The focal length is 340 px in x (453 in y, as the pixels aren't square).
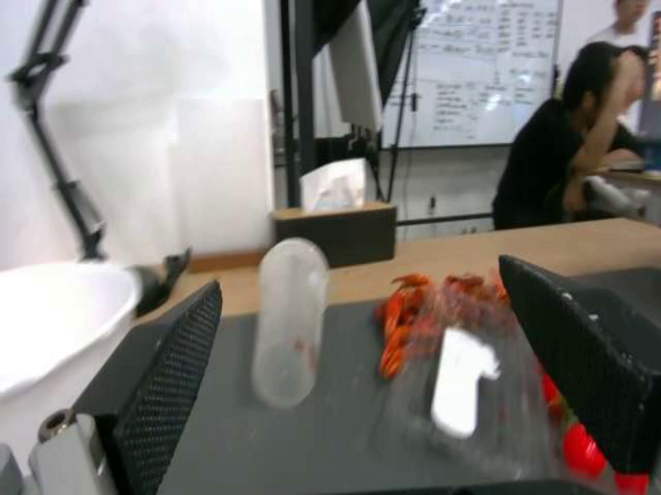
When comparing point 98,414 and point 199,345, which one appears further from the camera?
point 199,345

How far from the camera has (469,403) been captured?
0.905 ft

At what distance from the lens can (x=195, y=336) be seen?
0.327ft

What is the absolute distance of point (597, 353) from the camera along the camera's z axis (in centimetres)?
7.6

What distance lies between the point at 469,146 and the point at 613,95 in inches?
50.68

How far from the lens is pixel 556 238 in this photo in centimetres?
72.6

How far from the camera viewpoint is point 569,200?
5.399ft

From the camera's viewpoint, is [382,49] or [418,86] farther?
[418,86]

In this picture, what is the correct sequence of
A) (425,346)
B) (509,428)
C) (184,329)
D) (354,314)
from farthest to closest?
(354,314) → (425,346) → (509,428) → (184,329)

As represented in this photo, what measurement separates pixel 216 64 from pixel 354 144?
1.598 meters

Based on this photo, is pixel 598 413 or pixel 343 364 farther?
pixel 343 364

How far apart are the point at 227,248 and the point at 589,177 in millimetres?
1727

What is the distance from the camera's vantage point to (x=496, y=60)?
2.624m

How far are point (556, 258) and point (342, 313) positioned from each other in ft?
1.447

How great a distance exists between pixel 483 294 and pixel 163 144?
56.5 centimetres

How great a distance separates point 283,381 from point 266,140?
1.337 feet

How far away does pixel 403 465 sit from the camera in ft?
0.855

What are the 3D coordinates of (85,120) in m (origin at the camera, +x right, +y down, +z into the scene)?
(-0.428, -0.171, 0.580)

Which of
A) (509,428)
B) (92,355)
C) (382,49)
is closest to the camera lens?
(92,355)

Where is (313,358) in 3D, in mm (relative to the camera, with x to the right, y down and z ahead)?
(-14, 73, 302)

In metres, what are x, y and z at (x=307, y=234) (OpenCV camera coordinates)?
(-0.038, -0.021, 0.586)

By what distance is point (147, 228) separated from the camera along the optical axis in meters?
0.633

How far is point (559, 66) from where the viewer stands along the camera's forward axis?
2.752m
